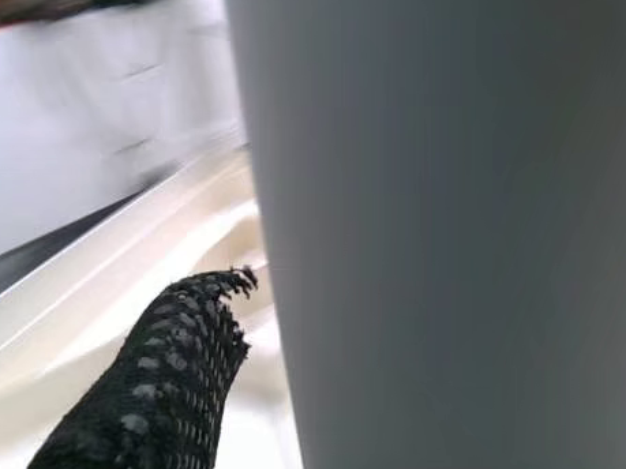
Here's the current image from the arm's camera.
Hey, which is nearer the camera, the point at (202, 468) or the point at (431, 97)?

the point at (431, 97)

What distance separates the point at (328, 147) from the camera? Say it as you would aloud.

five centimetres

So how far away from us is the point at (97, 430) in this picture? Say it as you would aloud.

six centimetres

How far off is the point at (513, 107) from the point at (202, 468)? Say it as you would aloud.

five centimetres

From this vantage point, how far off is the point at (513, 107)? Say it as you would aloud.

four centimetres

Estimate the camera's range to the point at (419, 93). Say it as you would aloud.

four centimetres

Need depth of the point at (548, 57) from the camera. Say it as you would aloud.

three centimetres

